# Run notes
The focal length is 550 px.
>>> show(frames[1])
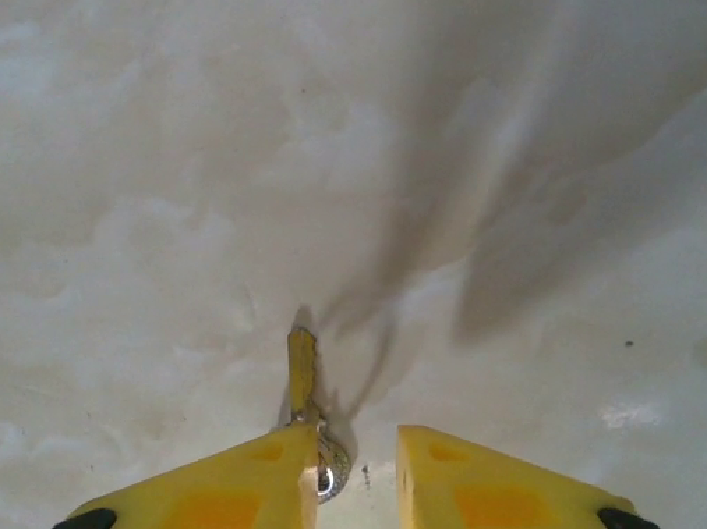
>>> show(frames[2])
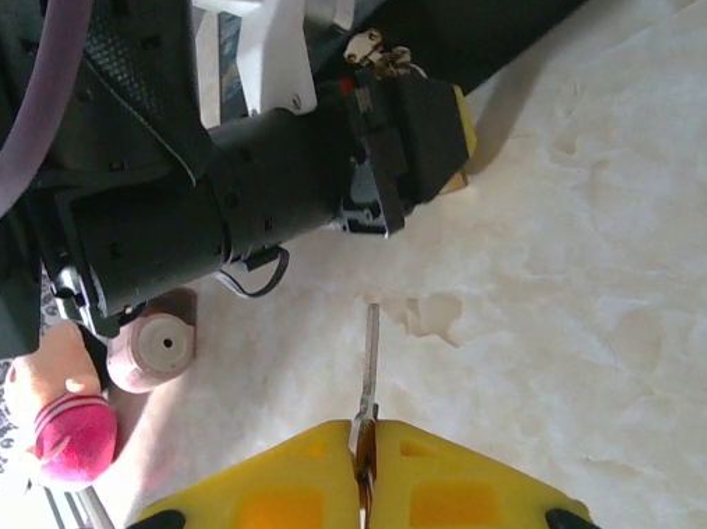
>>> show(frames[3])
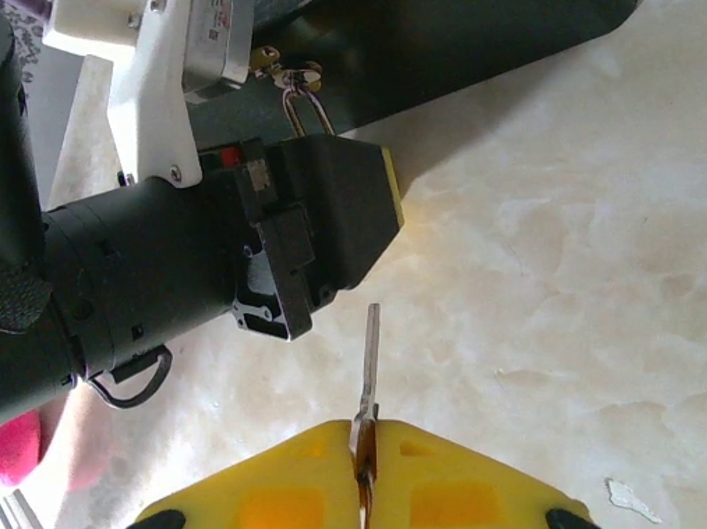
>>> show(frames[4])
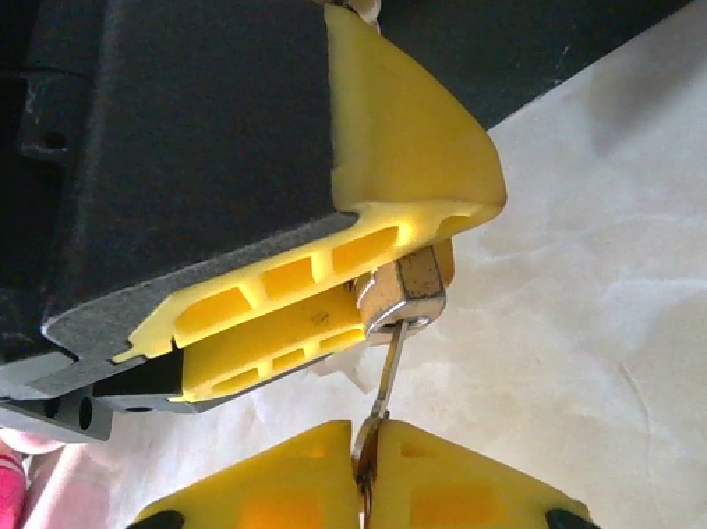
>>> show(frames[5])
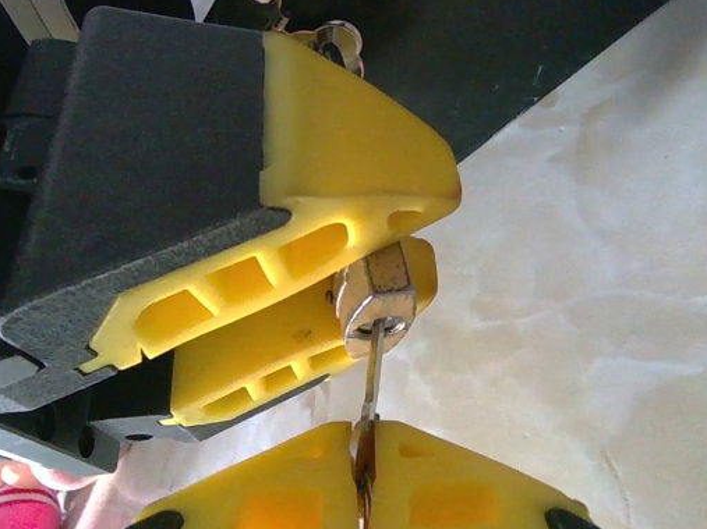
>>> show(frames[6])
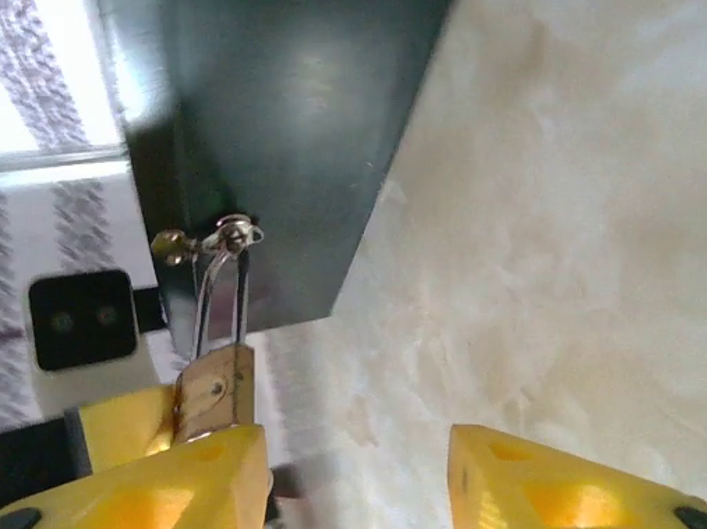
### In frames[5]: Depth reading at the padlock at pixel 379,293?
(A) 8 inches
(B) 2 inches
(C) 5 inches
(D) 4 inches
D

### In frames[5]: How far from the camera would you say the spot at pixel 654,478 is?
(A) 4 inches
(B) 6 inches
A

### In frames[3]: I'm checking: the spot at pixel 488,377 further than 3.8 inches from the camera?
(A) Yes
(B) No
A

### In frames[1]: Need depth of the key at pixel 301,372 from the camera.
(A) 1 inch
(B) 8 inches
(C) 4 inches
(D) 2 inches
C

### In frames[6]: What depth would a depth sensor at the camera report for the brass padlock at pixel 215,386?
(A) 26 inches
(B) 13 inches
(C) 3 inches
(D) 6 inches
D

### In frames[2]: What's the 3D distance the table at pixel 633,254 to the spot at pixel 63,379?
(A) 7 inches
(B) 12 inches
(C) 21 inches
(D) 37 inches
C

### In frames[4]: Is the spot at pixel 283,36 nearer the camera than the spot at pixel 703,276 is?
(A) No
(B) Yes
B

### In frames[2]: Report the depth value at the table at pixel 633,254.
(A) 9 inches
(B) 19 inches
A

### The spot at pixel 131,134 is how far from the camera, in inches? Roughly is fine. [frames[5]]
3 inches.

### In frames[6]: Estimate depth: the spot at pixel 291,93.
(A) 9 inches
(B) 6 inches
B

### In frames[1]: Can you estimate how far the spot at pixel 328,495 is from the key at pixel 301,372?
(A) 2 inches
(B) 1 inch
B

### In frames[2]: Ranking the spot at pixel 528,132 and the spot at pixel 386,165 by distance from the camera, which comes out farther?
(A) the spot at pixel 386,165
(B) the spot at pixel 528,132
B

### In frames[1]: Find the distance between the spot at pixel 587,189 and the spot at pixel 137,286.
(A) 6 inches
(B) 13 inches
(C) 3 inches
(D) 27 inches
C

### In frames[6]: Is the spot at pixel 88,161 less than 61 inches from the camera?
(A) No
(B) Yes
B

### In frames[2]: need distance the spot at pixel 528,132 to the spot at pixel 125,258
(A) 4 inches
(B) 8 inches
B

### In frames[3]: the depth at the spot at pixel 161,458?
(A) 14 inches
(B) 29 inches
A

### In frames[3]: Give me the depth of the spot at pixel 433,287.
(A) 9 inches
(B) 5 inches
A

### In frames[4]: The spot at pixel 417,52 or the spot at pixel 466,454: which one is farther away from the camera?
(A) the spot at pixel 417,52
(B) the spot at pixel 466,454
A

